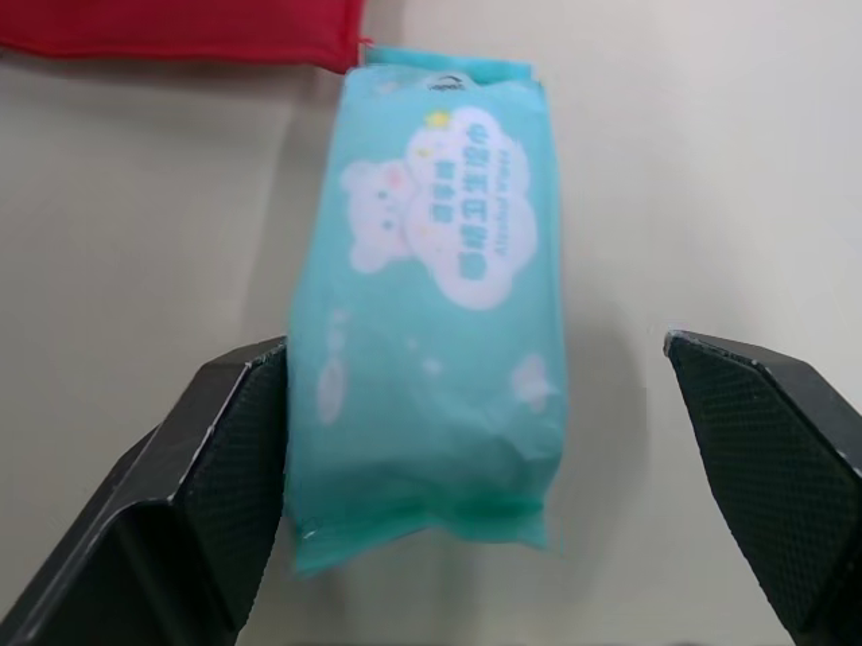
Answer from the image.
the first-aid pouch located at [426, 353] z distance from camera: 81 mm.
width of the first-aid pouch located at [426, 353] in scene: 46 mm.
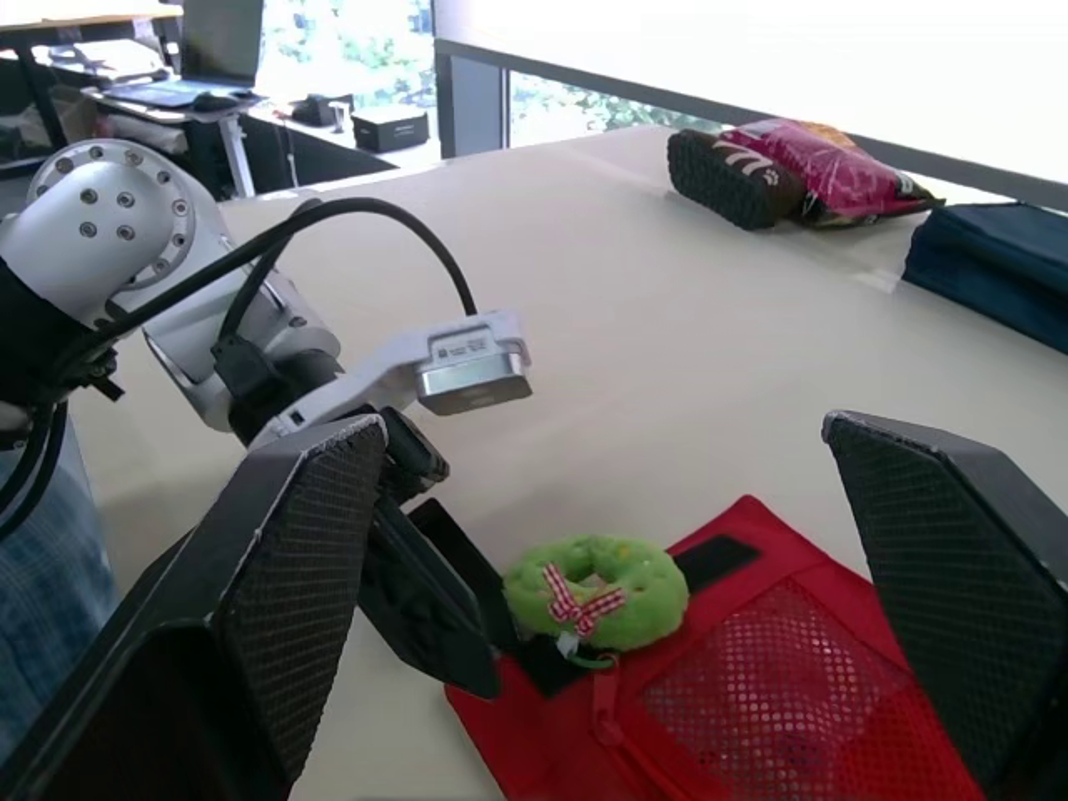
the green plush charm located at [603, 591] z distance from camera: 265 mm.
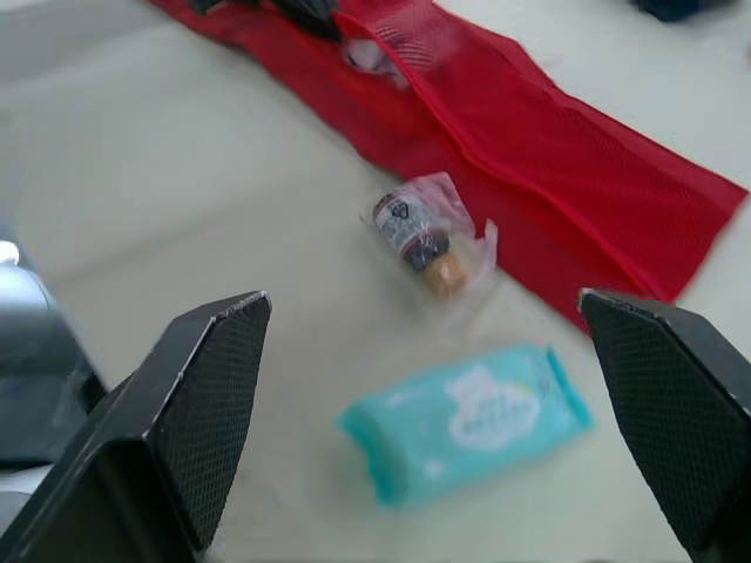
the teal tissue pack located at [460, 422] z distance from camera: 180 mm.
